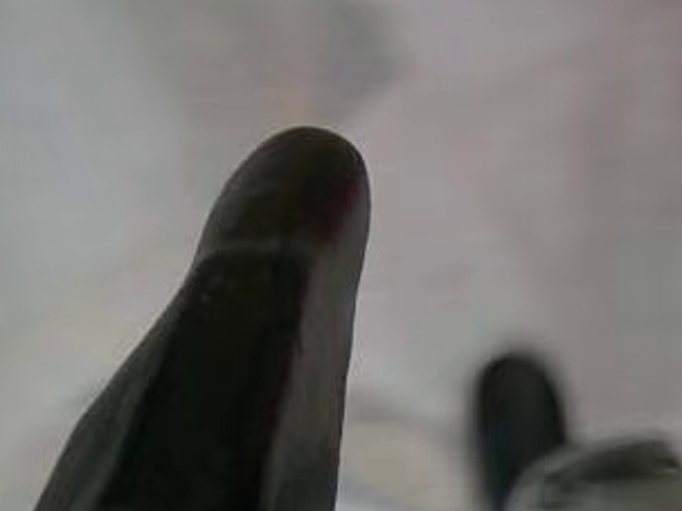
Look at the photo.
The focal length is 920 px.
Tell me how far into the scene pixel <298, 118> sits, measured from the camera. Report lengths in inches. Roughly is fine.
About 27 in.
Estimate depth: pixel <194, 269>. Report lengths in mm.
Roughly 80 mm.
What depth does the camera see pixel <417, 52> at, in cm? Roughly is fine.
68 cm.
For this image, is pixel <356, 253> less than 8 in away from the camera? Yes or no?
Yes.
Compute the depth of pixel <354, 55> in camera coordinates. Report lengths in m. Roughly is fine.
Depth: 0.68 m.
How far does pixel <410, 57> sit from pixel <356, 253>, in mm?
Just about 600 mm.
